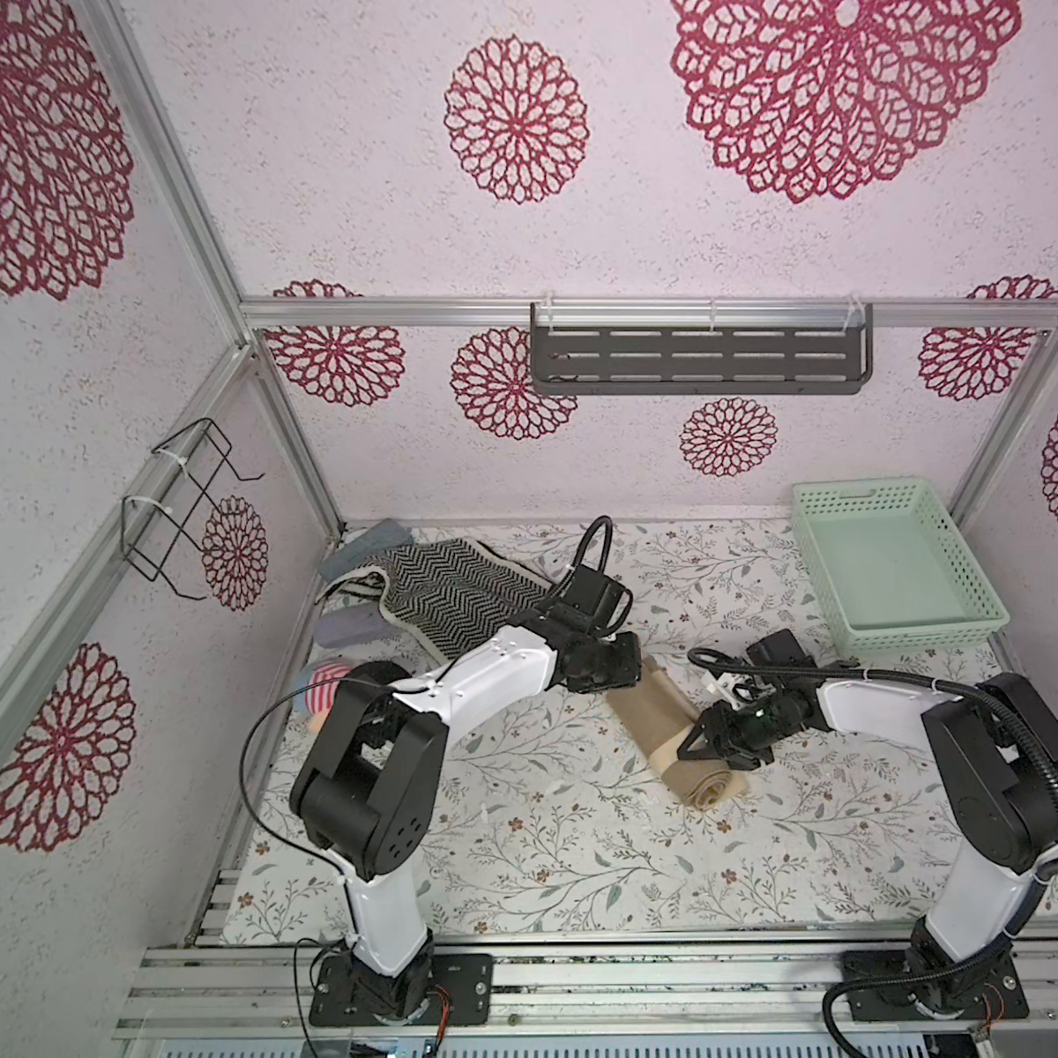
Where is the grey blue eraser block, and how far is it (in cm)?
(388, 535), 118.6 cm
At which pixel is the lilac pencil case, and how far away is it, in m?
(346, 625), 1.073 m
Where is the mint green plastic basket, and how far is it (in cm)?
(891, 568), 117.6 cm
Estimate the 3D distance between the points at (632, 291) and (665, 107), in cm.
22.4
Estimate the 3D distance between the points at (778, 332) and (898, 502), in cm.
44.9
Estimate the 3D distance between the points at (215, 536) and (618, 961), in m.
0.782
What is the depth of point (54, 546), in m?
0.658
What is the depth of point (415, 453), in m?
1.153
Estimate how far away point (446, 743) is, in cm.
50.1
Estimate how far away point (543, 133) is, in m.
0.789
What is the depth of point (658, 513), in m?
1.269
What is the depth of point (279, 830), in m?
0.875
